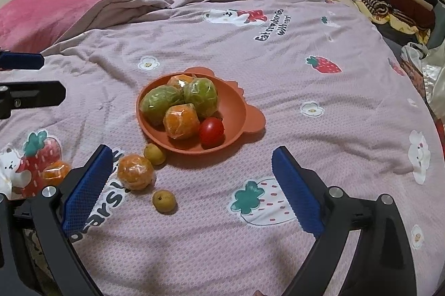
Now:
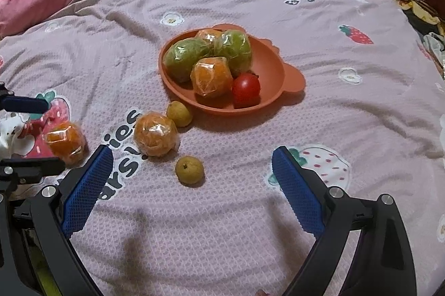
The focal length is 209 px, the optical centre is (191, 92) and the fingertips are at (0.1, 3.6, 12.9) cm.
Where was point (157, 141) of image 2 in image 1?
[136, 178]
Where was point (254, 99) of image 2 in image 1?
[218, 140]
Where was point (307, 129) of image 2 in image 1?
[265, 164]
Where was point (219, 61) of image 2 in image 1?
[187, 108]
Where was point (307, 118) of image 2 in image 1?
[266, 153]
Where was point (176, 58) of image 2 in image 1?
[150, 106]
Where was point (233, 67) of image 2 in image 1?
[200, 111]
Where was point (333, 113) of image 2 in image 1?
[291, 147]
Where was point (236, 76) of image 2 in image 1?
[203, 119]
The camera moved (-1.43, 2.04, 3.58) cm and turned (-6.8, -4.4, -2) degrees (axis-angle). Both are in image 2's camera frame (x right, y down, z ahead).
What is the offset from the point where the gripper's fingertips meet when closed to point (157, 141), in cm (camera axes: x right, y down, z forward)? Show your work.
In image 1: (136, 178)
Lens distortion: too large to triangulate
Depth ≈ 16.5 cm
Right of the camera ≈ -2.8 cm
Down from the camera ≈ 4.0 cm
Offset = (right, down, depth) − fingertips = (-2.8, 4.0, 16.5) − (0.1, 3.6, 12.9) = (-2.9, 0.4, 3.6) cm
Would the fingertips close on that exact spot? no
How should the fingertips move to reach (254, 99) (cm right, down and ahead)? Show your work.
In image 1: (218, 140)
Lens distortion: too large to triangulate
Depth ≈ 19.3 cm
Right of the camera ≈ 6.0 cm
Down from the camera ≈ 0.7 cm
Offset = (right, down, depth) − fingertips = (6.0, 0.7, 19.3) − (0.1, 3.6, 12.9) = (5.9, -2.9, 6.4) cm
Would the fingertips close on that exact spot? no
